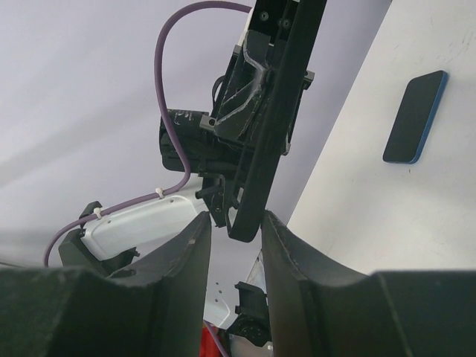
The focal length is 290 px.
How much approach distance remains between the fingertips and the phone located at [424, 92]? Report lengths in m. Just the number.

0.309

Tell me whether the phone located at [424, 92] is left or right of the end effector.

right

